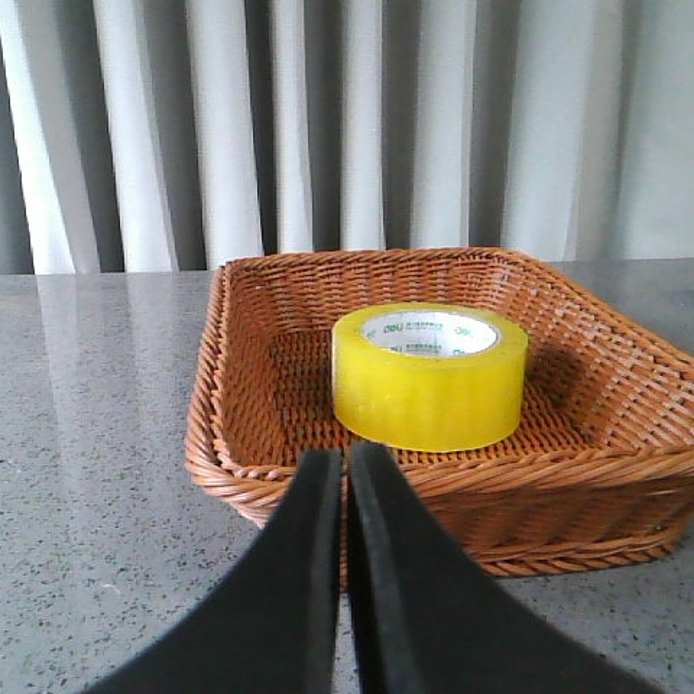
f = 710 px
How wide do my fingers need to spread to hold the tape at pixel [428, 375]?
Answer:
~10.4cm.
